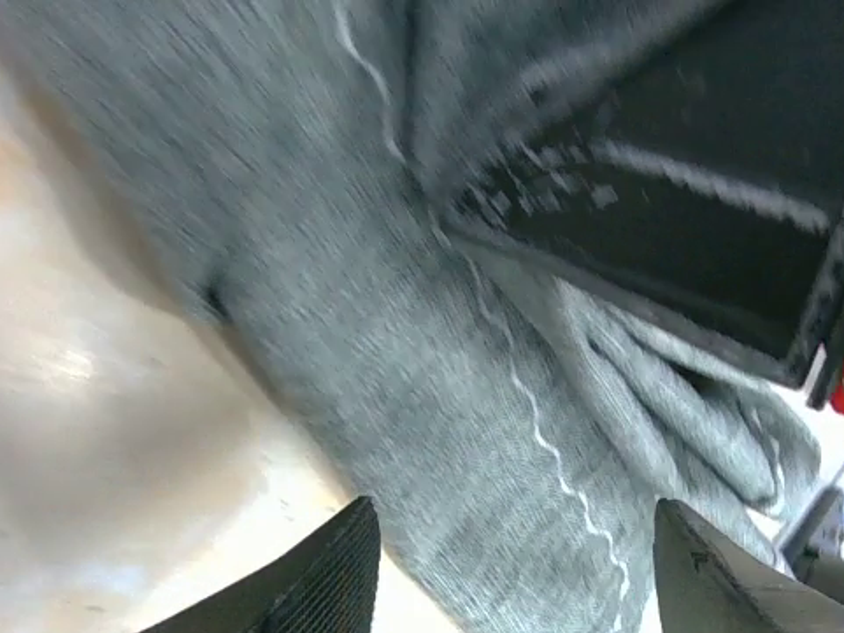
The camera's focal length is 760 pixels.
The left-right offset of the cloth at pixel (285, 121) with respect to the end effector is 5 centimetres to the left.
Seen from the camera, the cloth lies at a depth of 15 centimetres.
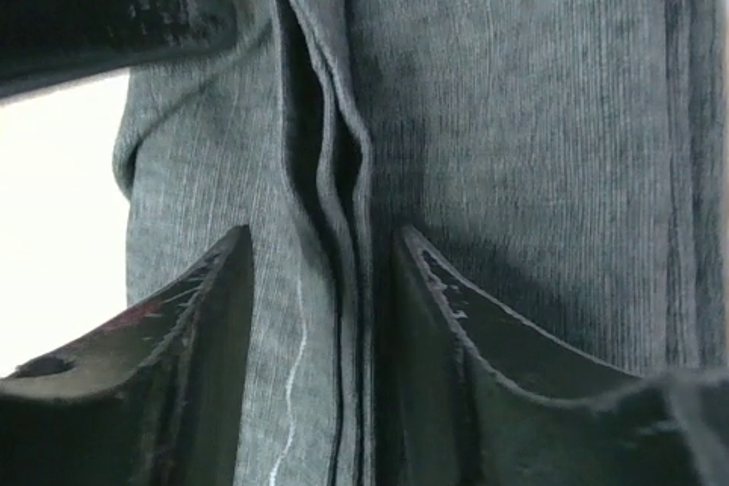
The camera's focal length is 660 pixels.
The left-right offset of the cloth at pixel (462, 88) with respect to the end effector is 3 centimetres to the right.
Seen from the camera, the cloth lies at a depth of 14 centimetres.
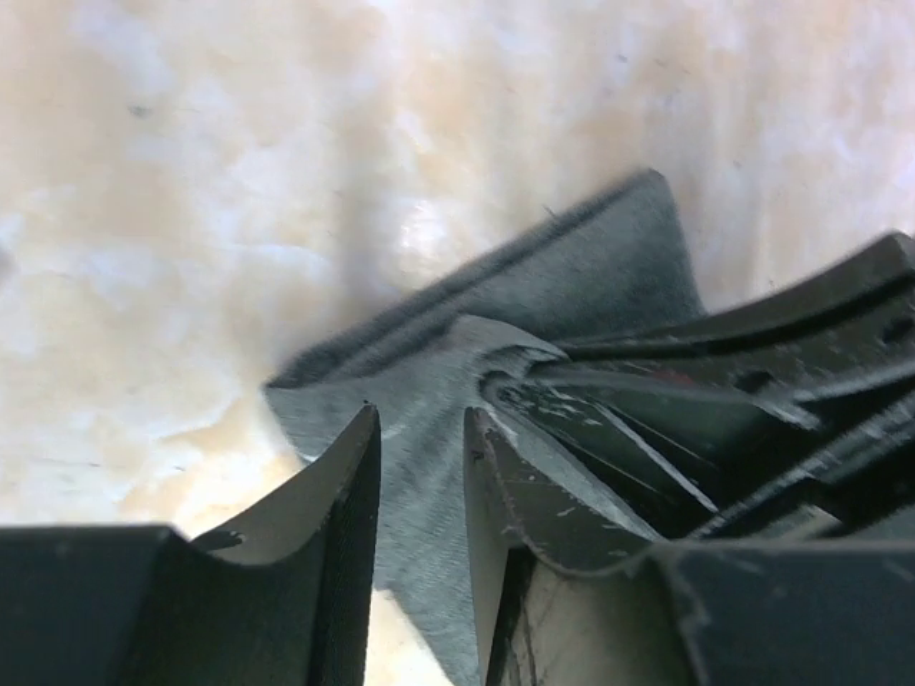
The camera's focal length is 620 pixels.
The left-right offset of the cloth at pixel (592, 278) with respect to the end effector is 6 centimetres to the right.
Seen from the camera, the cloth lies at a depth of 21 centimetres.
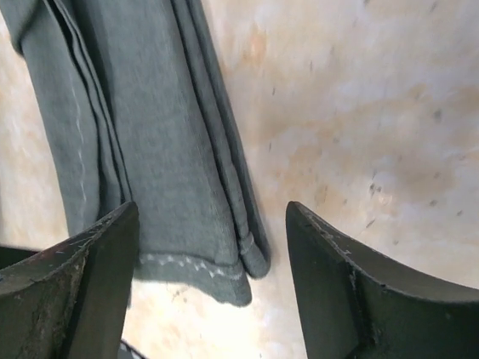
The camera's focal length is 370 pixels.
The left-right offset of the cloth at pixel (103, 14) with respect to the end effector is 7 centimetres to the left.
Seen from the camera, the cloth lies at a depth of 24 centimetres.
